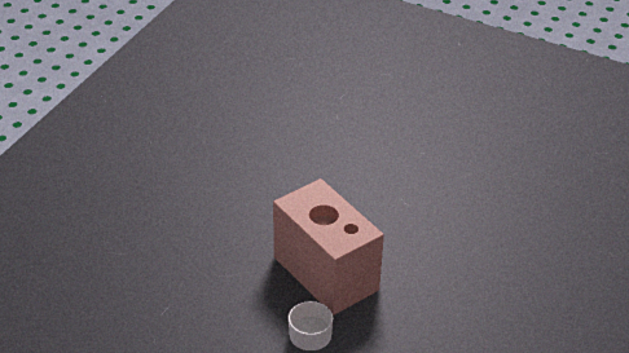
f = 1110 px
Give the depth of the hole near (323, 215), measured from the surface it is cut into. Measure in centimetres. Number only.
1.3
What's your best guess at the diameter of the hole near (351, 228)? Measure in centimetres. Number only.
1.4
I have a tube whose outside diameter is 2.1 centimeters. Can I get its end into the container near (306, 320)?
Yep
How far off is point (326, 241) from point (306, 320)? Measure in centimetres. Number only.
7.7
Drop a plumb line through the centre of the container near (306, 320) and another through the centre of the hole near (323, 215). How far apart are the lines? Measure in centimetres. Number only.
8.0
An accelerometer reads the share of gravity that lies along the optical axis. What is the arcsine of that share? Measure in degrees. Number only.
41
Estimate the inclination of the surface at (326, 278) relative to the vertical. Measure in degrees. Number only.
0
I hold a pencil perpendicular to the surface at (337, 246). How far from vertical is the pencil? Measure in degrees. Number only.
0
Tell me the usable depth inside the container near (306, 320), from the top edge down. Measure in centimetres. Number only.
1.8
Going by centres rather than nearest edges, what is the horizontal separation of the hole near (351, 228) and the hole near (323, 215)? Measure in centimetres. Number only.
3.0
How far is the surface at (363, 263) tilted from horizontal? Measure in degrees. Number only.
90
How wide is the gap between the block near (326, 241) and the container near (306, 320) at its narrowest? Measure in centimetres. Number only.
1.2
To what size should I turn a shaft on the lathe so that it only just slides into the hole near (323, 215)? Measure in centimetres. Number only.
2.7
